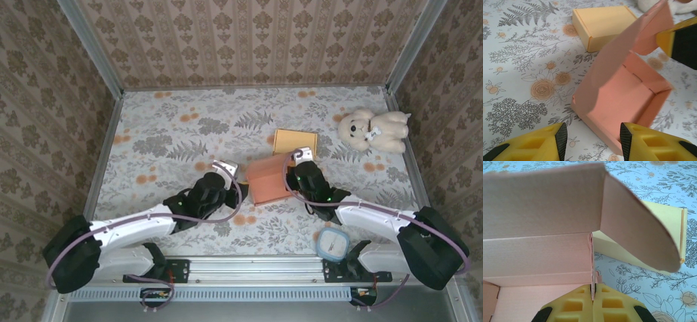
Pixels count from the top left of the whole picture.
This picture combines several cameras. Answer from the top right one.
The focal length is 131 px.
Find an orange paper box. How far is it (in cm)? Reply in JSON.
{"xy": [623, 97], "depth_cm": 24.1}
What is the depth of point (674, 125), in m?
0.237
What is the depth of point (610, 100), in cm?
23.2
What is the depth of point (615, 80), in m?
0.253
